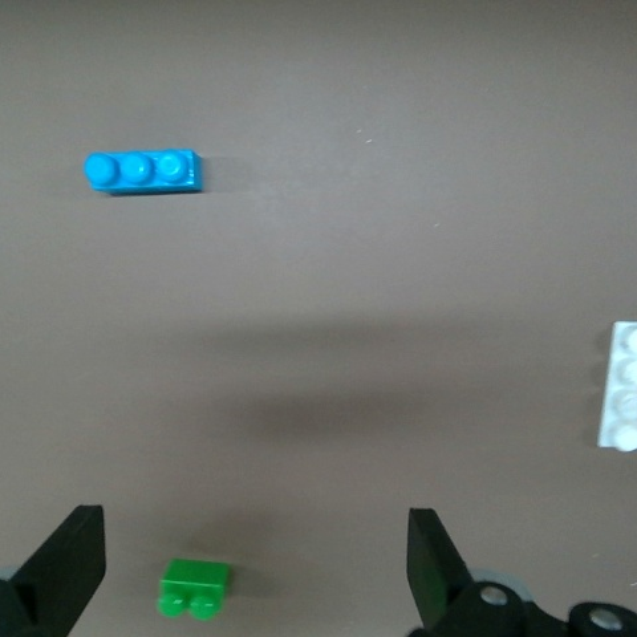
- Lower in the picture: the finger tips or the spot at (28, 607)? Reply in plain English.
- In the picture, the spot at (28, 607) appears lower than the finger tips.
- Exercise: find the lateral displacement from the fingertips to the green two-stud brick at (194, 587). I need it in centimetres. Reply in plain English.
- For the green two-stud brick at (194, 587): 8.8 centimeters to the left.
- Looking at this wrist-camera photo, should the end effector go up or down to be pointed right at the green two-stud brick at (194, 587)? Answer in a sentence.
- Go down to aim at the green two-stud brick at (194, 587).
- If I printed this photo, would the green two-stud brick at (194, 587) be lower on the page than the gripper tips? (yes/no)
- Yes.
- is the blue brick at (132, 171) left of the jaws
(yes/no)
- Yes.
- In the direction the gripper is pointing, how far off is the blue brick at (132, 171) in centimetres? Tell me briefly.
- 29.1 centimeters.
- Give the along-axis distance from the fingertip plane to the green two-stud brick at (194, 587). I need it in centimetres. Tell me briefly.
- About 33.3 centimeters.
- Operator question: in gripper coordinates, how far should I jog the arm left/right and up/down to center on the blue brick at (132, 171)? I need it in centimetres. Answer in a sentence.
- Aligning the claw with the blue brick at (132, 171) in the gripper frame takes 12.6 centimeters to the left and 16.8 centimeters up.
